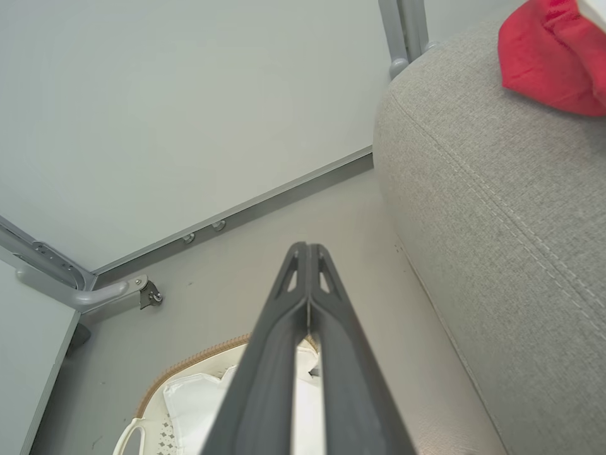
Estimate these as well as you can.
Input: What depth does the camera see the spot at pixel (486, 156) at? Report lengths in meters. Round it.
Output: 0.23
Input: checking depth order, the spot at pixel (125, 270) or the spot at pixel (505, 345) nearer the camera?
Output: spot at pixel (505, 345)
Input: What distance separates the spot at pixel (52, 112) from the camera? Report lengths in meters. Round it.
Output: 0.57
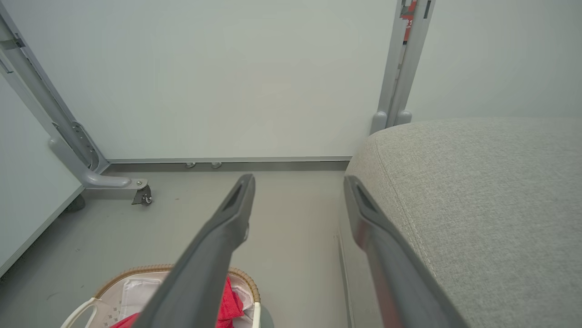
Input: What depth does the camera see the spot at pixel (534, 163) at? Report lengths in meters. Round it.
Output: 0.25
Input: checking depth order, the spot at pixel (428, 41) or the spot at pixel (294, 189) nearer the camera?
Output: spot at pixel (428, 41)
Input: What distance separates the spot at pixel (403, 60) from the camera? Report lengths in meters. Round it.
Output: 0.55
